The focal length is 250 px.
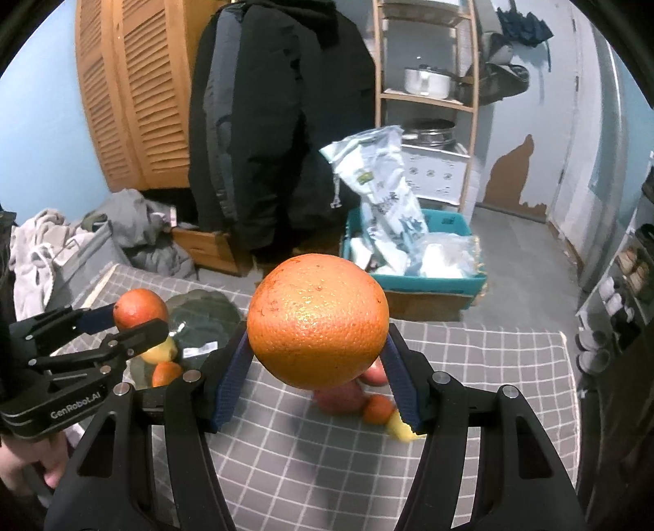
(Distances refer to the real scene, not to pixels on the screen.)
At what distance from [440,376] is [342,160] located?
50.2 cm

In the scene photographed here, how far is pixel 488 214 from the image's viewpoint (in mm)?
1385

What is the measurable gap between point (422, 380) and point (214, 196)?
72.9 centimetres

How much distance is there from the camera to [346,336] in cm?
8.6

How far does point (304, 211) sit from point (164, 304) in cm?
56.9

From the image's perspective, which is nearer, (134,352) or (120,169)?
(134,352)

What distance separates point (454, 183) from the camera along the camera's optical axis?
662mm

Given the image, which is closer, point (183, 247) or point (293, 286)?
point (293, 286)

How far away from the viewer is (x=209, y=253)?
96.4 cm

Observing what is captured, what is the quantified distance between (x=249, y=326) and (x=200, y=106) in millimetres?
683

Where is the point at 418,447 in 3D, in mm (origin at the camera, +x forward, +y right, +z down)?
(276, 135, 261)

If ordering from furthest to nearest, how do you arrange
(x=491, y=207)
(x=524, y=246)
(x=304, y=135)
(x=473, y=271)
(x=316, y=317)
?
1. (x=491, y=207)
2. (x=524, y=246)
3. (x=304, y=135)
4. (x=473, y=271)
5. (x=316, y=317)

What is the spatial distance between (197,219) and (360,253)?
2.713 ft

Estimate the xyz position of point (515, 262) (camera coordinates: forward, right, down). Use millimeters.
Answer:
(1058, 996, -17)

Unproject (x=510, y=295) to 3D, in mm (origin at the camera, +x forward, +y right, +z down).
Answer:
(906, 825, 134)

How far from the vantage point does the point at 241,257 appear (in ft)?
3.234

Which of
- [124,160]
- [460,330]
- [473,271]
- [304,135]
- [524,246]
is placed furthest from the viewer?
[524,246]

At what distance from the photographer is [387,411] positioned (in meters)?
0.292

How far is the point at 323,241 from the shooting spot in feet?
3.185

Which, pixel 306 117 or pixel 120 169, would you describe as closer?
pixel 306 117

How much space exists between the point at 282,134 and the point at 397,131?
279 millimetres

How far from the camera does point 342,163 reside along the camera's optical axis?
1.648 feet

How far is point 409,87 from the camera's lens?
597mm
